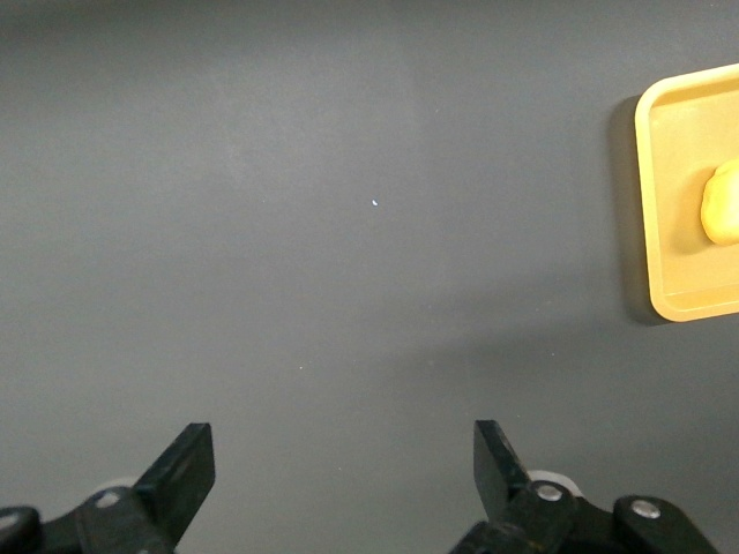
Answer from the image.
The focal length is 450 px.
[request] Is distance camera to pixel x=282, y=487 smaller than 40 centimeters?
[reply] no
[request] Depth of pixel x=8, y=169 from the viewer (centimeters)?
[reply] Roughly 52.4 centimeters.
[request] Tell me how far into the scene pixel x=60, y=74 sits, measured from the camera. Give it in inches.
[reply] The camera is 19.8 inches from pixel x=60, y=74.
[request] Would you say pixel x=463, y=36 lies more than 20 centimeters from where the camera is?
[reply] yes
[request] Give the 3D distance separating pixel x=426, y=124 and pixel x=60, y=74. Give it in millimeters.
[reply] It comes to 419 millimeters.
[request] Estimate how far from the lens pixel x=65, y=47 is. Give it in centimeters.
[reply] Pixel x=65, y=47 sits about 49.9 centimeters away.
